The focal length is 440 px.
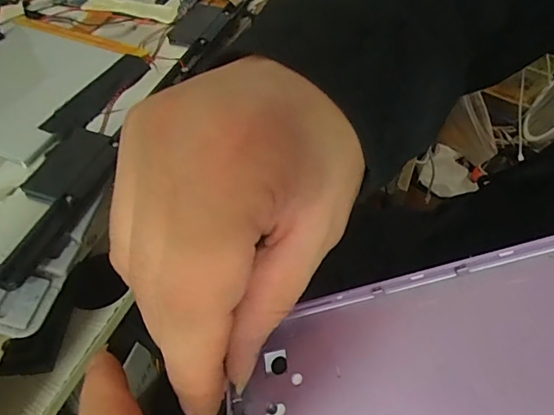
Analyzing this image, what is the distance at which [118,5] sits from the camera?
280 millimetres

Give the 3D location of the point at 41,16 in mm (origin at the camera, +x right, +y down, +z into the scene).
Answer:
(-153, -124, 284)

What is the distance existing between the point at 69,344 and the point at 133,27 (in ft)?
0.870

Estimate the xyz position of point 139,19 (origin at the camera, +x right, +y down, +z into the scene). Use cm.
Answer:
(-8.6, -11.8, 27.4)

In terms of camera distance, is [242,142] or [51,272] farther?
[51,272]

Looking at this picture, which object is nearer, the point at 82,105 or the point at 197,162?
the point at 197,162

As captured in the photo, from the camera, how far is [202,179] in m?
0.113

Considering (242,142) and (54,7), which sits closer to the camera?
(242,142)

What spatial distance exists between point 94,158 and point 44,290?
0.198 ft

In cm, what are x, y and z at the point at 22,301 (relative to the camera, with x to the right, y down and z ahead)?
(-9.9, 3.7, 17.5)

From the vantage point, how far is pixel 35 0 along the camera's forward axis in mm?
297

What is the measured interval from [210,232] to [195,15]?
0.690 ft

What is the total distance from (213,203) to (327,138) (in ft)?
0.139

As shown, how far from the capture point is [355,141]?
0.145 metres

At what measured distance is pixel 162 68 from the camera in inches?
9.80

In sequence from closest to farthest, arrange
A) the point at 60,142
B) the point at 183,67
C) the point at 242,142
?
the point at 242,142
the point at 60,142
the point at 183,67

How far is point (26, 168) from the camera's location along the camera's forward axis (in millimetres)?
201

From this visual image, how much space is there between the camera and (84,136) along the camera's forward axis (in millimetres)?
209

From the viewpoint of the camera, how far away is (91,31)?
0.271 m

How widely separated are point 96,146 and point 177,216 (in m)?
0.108

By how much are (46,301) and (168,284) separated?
0.090 metres

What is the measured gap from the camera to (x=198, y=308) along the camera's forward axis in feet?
0.377

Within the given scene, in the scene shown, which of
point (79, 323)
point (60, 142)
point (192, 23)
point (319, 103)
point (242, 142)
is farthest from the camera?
point (79, 323)
